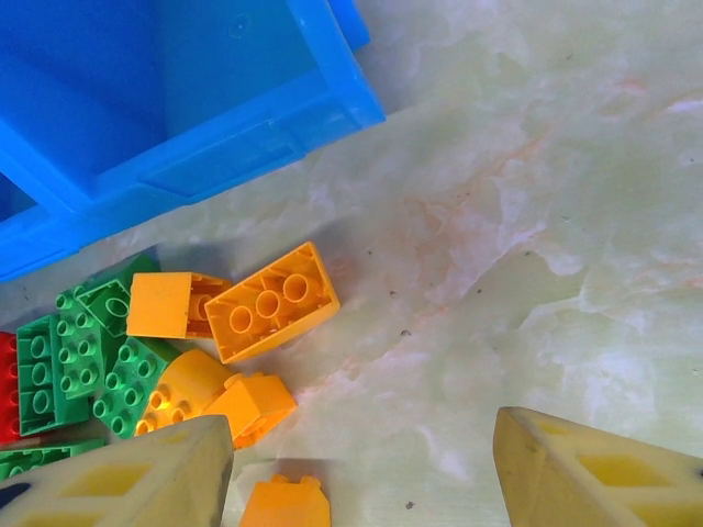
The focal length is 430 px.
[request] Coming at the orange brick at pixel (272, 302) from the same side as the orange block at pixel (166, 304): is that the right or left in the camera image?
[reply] left
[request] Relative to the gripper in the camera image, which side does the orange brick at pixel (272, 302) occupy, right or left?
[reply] left
